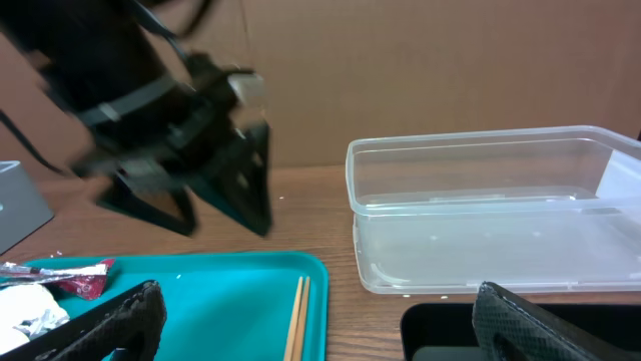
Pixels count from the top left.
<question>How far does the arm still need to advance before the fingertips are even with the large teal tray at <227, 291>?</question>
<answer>Approximately 0.202 m</answer>
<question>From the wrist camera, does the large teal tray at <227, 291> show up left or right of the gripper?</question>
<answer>Left</answer>
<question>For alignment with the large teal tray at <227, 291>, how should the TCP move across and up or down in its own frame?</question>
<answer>Left: 0.100 m and down: 0.190 m</answer>
